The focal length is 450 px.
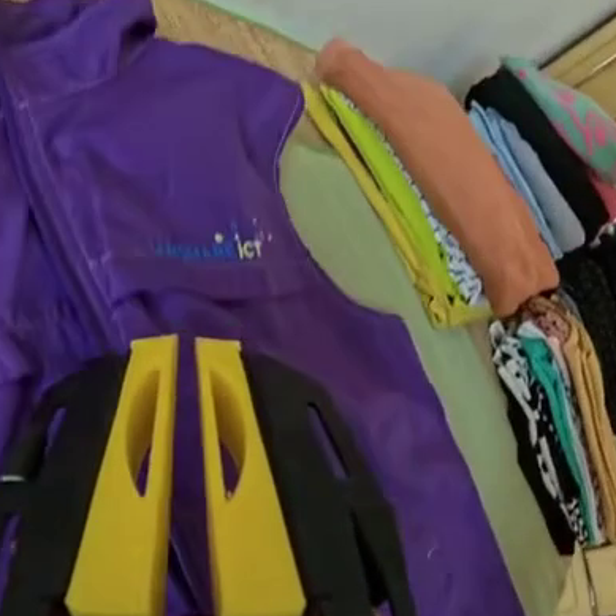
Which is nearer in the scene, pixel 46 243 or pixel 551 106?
pixel 46 243

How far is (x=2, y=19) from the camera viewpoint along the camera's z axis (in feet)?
0.719

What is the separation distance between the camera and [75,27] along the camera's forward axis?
0.243 meters

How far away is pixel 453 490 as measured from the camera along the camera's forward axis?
34.0cm

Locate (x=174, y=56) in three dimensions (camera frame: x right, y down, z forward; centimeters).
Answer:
(-8.7, -18.8, 29.3)

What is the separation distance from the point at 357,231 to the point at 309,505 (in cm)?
39.8

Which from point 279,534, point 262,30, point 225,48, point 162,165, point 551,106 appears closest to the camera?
point 279,534

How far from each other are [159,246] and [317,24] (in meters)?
0.599

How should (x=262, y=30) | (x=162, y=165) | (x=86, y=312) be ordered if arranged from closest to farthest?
(x=86, y=312)
(x=162, y=165)
(x=262, y=30)

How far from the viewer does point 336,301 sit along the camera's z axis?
12.86 inches

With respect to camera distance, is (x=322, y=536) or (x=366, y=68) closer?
(x=322, y=536)

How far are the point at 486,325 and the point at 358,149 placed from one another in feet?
1.037

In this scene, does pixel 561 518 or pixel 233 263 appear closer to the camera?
pixel 233 263

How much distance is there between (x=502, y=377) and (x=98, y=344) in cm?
55.8

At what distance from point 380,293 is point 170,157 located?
0.251 meters

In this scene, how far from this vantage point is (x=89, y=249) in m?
0.185

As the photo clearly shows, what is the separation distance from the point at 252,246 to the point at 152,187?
67 mm

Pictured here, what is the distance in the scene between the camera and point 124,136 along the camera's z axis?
0.229 m

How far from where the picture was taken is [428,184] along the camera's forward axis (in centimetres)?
50.6

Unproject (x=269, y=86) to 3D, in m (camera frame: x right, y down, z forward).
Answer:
(-0.022, -0.175, 0.334)

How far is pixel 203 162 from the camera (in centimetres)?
25.7

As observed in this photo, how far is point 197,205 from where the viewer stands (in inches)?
9.56

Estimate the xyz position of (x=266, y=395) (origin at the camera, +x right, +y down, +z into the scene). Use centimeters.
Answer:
(-0.9, 2.0, 10.1)
